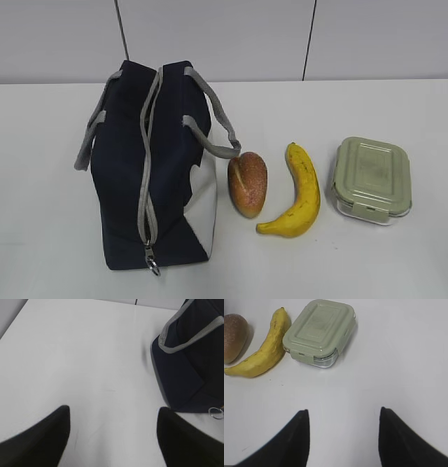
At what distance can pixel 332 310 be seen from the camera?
0.434 meters

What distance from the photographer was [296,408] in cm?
39.2

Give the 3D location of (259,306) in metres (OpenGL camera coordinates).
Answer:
(-0.184, 0.185, -0.554)

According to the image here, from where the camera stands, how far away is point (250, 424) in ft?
1.261

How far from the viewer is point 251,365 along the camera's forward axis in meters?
0.414

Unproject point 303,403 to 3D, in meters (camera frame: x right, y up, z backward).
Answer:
(-0.056, -0.036, -0.396)

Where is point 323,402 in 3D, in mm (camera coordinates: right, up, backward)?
(-22, -33, -394)

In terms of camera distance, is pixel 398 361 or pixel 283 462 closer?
pixel 283 462

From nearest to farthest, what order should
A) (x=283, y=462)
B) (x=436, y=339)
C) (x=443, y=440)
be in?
(x=283, y=462), (x=443, y=440), (x=436, y=339)

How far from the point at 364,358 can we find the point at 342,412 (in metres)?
0.122

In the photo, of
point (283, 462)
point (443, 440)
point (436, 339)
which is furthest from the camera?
point (436, 339)

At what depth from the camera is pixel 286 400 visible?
1.321ft

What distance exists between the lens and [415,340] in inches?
17.70

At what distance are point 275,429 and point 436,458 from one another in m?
0.332

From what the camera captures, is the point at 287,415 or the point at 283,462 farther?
the point at 287,415

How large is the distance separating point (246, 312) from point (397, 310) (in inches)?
13.85

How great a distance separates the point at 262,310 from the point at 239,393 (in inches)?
8.97

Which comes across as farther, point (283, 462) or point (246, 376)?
point (246, 376)

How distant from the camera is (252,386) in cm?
42.6

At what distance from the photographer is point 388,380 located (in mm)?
404

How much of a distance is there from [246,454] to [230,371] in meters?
0.157

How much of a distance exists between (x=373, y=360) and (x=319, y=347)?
11.3 centimetres

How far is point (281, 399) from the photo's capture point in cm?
40.5
